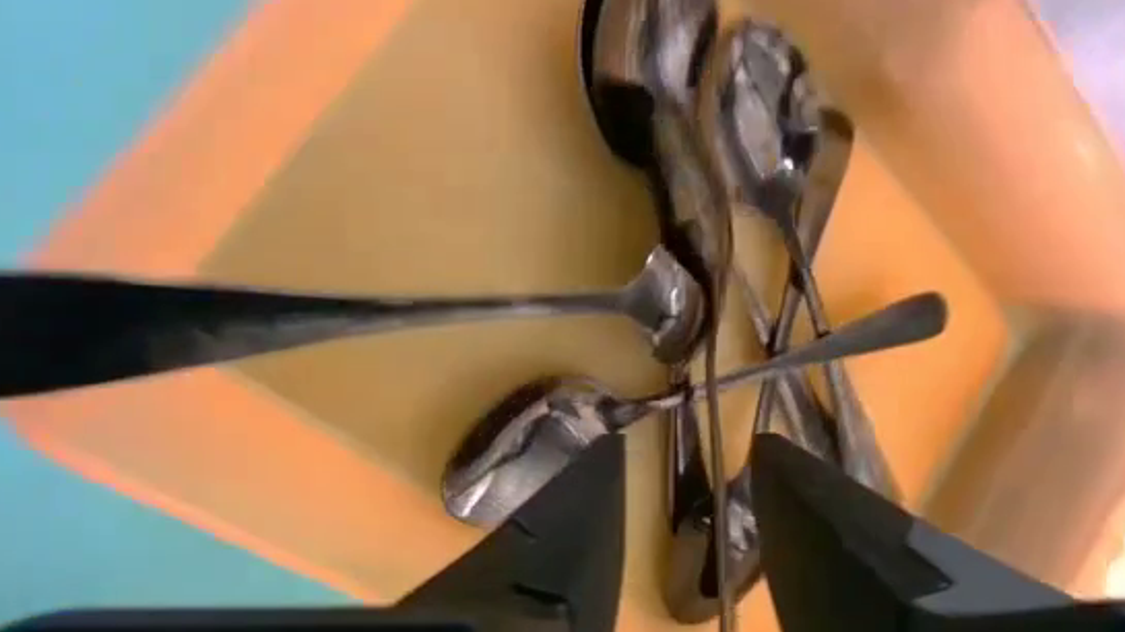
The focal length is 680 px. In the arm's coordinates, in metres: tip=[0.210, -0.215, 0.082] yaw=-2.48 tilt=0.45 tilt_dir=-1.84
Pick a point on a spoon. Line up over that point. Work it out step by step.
Spoon: at (77, 329)
Where the gripper would land: (574, 399)
Offset right in the picture ≈ -0.090 m
Offset up in the picture ≈ 0.023 m
Picture right, in the arm's axes = (cos(yaw), sin(yaw)) = (cos(-2.48), sin(-2.48)) = (-0.789, -0.614)
Picture up, in the arm's axes = (-sin(yaw), cos(yaw)) = (0.614, -0.789)
Move = offset right · picture right + offset up · picture up = -0.090 · (-0.789, -0.614) + 0.023 · (0.614, -0.789) = (0.085, 0.037) m
New position = tip + move = (0.210, -0.215) + (0.085, 0.037) = (0.295, -0.178) m
Distance to move = √(0.085² + 0.037²) = 0.093 m
Lined up to begin with (within 0.02 m)? 0.093 ≥ 0.02, so no
